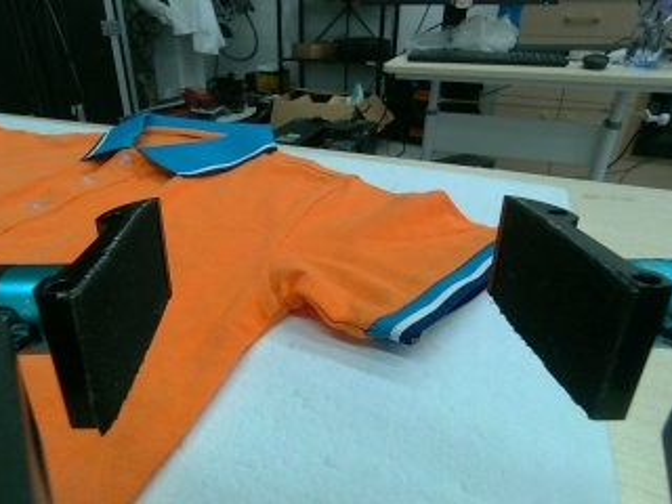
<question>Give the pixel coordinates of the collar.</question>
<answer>185,150</answer>
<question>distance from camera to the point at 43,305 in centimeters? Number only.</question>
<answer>6.4</answer>
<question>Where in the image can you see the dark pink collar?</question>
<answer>Not in the image.</answer>
